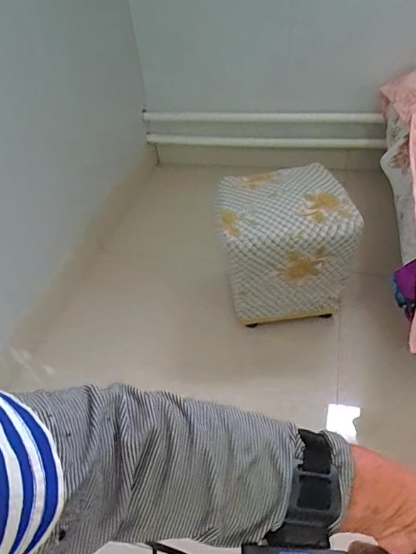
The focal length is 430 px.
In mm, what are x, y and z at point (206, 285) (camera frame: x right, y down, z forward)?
(-5, 25, 1198)

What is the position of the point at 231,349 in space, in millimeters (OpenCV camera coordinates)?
(63, 189, 1122)

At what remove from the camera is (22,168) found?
525 millimetres

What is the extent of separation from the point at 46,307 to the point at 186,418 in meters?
1.048

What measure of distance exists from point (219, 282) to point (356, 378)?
1.354 feet

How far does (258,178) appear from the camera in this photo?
3.568ft

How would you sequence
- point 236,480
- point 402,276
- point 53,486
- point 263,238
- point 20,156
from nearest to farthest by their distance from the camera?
point 53,486 → point 236,480 → point 20,156 → point 402,276 → point 263,238

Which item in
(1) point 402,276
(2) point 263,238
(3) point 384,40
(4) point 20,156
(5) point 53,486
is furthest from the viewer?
(3) point 384,40

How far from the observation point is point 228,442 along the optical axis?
0.935 ft

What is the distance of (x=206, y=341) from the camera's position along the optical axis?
1163mm

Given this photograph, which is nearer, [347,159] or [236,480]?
[236,480]

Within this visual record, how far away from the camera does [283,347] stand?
1.086 metres

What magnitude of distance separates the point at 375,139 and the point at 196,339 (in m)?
0.948

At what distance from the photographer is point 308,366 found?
104.4cm

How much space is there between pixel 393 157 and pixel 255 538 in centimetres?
104.8

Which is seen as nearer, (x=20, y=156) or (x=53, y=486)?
(x=53, y=486)

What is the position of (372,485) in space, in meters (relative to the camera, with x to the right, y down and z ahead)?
(0.111, 0.140, 0.288)

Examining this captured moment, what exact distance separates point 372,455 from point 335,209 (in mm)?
690

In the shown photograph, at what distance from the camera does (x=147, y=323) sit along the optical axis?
127.4cm

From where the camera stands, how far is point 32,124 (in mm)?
416

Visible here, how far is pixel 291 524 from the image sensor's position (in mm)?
289

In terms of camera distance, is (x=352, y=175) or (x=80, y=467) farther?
(x=352, y=175)

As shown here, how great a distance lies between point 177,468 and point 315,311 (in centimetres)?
84.8
